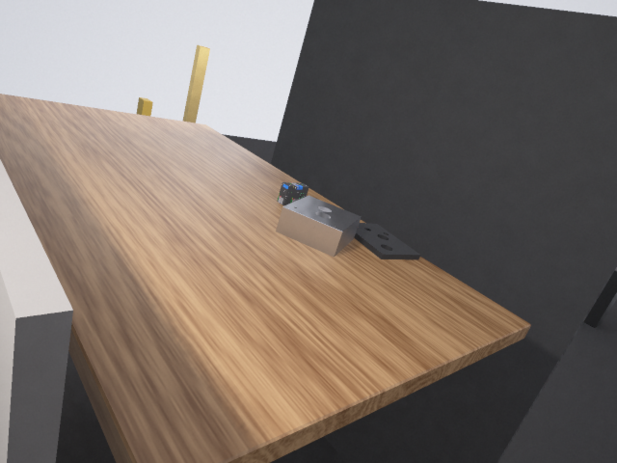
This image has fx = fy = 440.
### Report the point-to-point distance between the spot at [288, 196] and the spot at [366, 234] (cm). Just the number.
18.2

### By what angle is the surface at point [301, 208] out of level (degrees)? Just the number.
1

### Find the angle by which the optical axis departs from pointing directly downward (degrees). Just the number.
70

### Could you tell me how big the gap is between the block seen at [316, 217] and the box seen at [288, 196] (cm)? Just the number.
5.8

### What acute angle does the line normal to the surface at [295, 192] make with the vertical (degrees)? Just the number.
90

